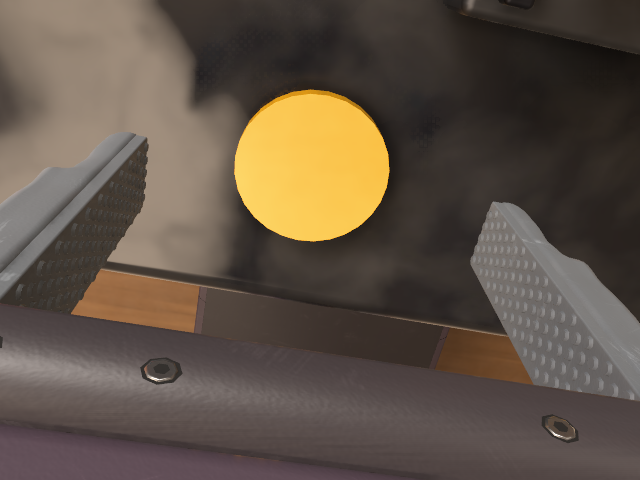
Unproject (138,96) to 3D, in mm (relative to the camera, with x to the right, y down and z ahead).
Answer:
(-73, -58, 228)

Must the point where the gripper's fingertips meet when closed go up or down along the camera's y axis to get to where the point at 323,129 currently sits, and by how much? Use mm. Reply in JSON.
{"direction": "up", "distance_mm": 32}

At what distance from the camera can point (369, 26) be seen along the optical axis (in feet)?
0.715

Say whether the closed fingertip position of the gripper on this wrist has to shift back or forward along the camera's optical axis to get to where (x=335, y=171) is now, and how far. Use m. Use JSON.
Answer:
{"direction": "forward", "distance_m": 0.050}

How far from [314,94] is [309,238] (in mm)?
62

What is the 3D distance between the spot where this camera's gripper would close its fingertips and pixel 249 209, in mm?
64

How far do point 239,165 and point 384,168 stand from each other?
0.060m

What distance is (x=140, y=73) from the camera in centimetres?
22.4

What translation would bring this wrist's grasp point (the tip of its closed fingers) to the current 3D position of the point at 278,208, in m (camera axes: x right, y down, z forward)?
(-0.017, -0.002, 0.057)

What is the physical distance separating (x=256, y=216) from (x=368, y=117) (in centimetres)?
6.3

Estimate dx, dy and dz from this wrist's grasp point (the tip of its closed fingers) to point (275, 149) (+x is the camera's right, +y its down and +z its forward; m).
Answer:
(-0.017, -0.025, 0.045)

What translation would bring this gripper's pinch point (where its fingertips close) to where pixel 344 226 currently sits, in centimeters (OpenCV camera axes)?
(1.1, 0.6, 6.1)

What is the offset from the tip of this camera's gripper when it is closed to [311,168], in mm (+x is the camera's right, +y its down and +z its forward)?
(-3, -18, 49)

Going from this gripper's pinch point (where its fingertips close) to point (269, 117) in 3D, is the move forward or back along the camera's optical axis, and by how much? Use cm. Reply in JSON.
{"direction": "forward", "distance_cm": 3.9}

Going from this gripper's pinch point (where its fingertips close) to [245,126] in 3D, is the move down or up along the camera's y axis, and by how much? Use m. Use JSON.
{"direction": "up", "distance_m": 0.035}

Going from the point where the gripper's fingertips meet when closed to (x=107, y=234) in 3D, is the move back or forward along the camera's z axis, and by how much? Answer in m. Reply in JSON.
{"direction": "back", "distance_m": 0.040}

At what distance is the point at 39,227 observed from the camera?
11.2cm

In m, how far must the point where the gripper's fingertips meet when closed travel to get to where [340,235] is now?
0.064

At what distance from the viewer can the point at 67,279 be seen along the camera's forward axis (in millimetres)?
120

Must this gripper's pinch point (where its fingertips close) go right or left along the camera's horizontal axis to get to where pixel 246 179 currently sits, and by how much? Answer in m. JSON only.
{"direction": "left", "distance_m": 0.030}
